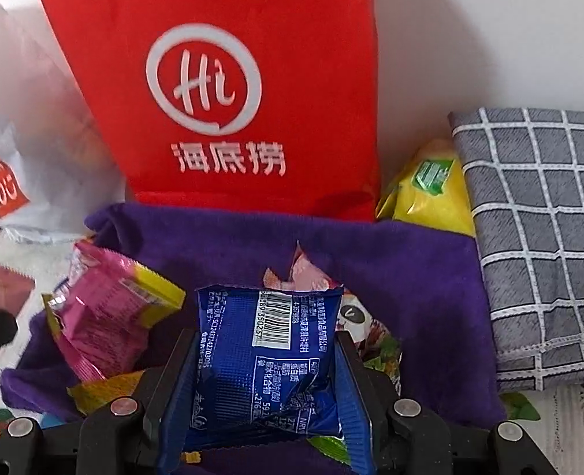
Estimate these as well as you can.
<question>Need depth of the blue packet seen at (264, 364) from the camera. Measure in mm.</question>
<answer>About 102mm.</answer>
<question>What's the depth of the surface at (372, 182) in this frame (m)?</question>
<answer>I'd say 0.262m.</answer>
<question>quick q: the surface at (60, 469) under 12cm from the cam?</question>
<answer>yes</answer>
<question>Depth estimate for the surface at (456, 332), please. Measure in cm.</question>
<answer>21.1cm from the camera.</answer>
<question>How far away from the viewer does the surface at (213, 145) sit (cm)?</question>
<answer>It's roughly 25.6cm from the lens.</answer>
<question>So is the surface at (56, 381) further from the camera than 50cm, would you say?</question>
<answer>no</answer>
